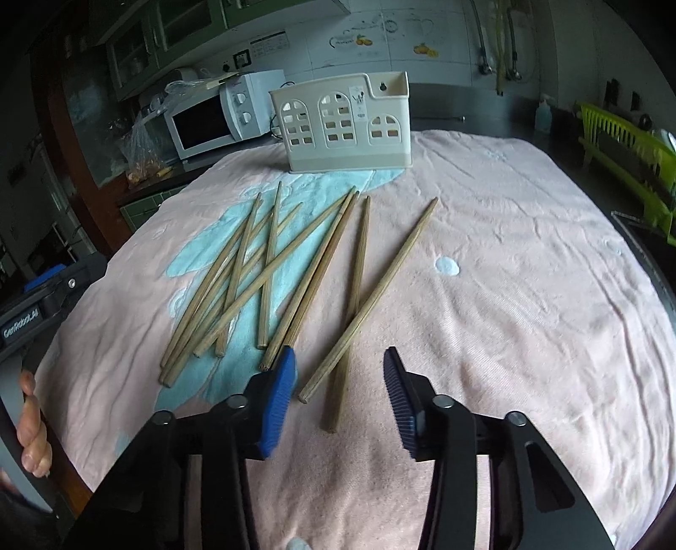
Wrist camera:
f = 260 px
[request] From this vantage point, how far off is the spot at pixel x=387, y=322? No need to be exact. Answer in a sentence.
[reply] The depth is 0.17 m.
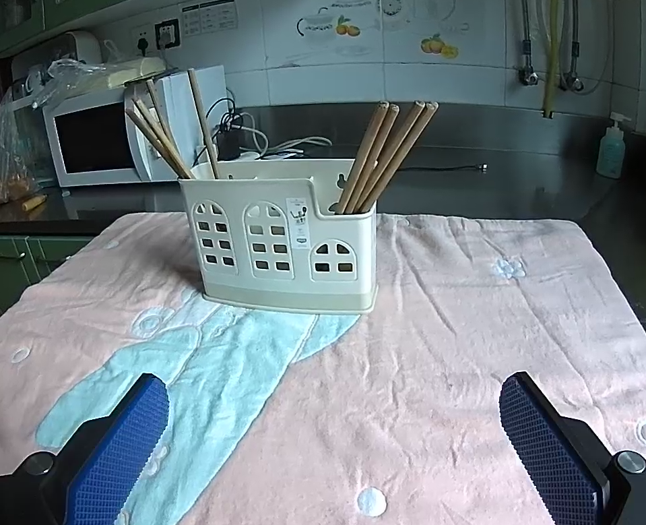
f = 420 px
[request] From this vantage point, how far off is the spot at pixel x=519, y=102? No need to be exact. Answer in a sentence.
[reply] The depth is 0.98 m.
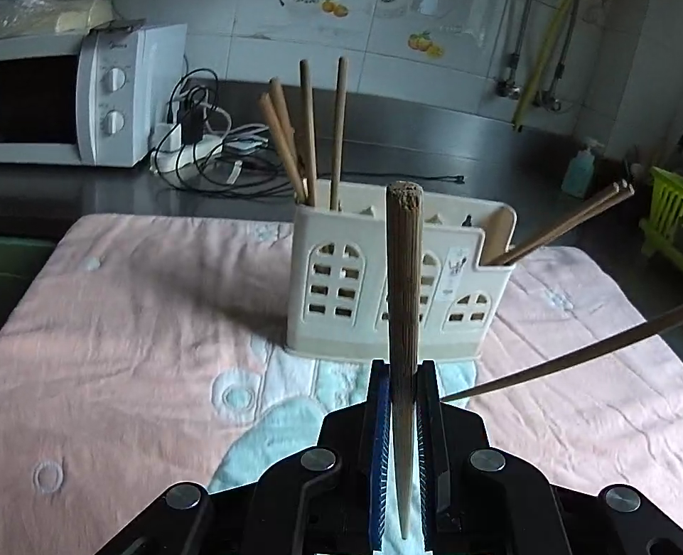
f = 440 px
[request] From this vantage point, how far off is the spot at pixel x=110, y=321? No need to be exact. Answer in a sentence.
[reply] The depth is 0.38 m.
